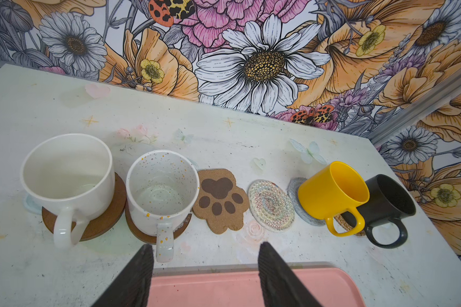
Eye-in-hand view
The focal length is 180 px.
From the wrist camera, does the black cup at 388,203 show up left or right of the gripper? right
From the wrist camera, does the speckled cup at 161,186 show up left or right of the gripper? left
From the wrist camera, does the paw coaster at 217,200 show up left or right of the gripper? right
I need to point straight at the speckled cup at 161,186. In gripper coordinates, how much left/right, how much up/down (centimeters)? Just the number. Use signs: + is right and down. (-7.5, 9.8)
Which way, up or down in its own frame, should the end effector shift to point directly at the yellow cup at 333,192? down
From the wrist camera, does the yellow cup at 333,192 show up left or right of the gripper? right
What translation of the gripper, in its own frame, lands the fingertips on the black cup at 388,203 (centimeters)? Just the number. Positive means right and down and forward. (34.2, 14.0, 19.2)
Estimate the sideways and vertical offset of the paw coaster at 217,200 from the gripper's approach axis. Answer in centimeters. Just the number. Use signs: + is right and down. (2.4, 14.1)
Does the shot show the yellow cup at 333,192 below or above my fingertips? above
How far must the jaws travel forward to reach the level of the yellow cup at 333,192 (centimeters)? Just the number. 19.2
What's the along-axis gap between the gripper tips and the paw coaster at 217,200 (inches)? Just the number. 8.1
